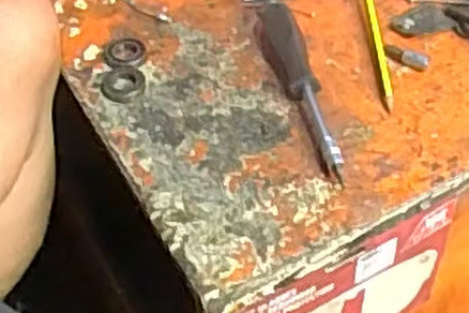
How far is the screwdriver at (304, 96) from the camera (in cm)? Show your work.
Opposite edges: (265, 0), (336, 184)
True span parallel to the image plane ≈ 14.1 cm
Span in pixels = √((336 − 265)² + (184 − 0)²) = 197 px
Focal length ≈ 830 px
Distance from the camera = focal length × true span / span in pixels = 830 × 14.1 / 197 = 59.4 cm
